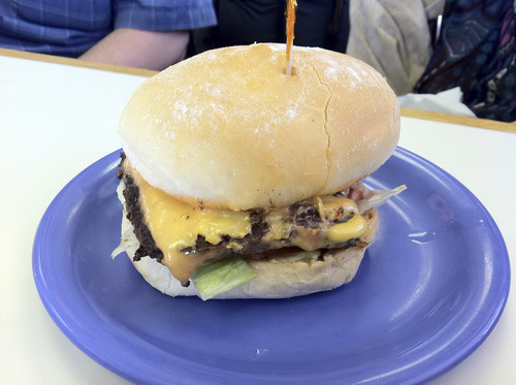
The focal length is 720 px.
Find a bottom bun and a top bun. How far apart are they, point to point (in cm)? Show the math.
Bottom bun: pixel (266, 271), depth ~ 33.0 cm
Top bun: pixel (260, 125), depth ~ 30.8 cm
Gap in the image plane ~ 6.6 cm
Depth gap = 33.0 - 30.8 = 2.2 cm
Distance = sqrt(gap in the image plane**2 + depth gap**2) = sqrt(6.6**2 + 2.2**2) = 7.0 cm
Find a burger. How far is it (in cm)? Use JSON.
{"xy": [253, 171], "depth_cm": 30.8}
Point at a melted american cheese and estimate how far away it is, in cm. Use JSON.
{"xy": [234, 224], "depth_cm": 31.4}
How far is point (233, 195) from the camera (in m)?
0.310
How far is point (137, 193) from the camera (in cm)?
33.4
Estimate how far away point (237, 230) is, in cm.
31.4
